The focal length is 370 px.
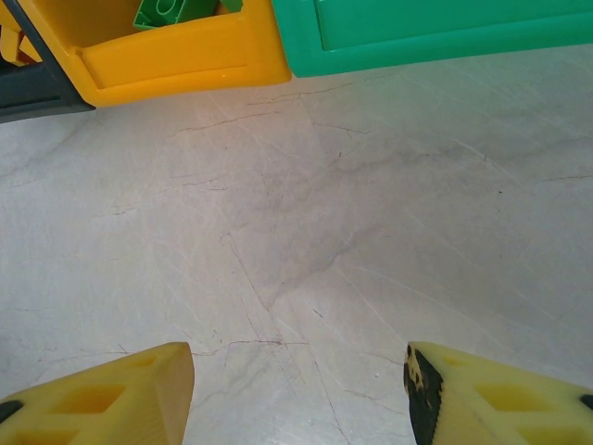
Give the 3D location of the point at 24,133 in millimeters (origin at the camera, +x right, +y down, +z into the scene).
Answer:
(-203, -69, 273)

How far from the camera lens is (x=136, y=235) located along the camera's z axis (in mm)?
210

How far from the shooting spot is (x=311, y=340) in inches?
6.20

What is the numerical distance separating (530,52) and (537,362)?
11.3cm

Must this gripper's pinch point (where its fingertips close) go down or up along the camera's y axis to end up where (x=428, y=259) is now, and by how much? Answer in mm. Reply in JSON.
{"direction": "up", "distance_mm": 21}

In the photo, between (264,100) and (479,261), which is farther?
(264,100)

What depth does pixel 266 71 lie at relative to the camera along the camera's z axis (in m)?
0.148

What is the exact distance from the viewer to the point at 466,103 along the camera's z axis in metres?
0.144

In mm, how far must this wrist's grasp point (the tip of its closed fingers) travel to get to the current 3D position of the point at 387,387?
68

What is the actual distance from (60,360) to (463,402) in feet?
0.792

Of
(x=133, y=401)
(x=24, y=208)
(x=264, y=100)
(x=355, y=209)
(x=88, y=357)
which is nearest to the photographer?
(x=133, y=401)

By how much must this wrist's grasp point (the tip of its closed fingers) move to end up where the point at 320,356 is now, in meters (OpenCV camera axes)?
(0.010, 0.022, 0.062)

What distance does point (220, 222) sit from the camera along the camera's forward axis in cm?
18.6

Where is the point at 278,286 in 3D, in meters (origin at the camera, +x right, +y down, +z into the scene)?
(-0.006, 0.029, 0.168)

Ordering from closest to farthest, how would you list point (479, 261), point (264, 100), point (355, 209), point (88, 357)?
point (479, 261) < point (355, 209) < point (264, 100) < point (88, 357)

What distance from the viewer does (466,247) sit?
0.450 feet

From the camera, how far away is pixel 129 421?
6.1 centimetres

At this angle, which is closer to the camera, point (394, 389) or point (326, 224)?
point (394, 389)

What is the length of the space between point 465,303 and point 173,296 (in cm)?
14.0

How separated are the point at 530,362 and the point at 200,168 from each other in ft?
0.555

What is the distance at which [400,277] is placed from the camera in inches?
5.74

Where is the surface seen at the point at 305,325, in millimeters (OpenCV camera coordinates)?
(6, 45, 160)

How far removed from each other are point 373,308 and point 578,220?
7.8cm

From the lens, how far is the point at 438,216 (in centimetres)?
14.3

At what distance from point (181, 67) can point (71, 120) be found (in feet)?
0.437

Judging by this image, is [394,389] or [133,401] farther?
[394,389]

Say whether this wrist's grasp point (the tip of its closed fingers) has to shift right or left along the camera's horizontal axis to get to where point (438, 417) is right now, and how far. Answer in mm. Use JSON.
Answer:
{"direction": "right", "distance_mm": 28}
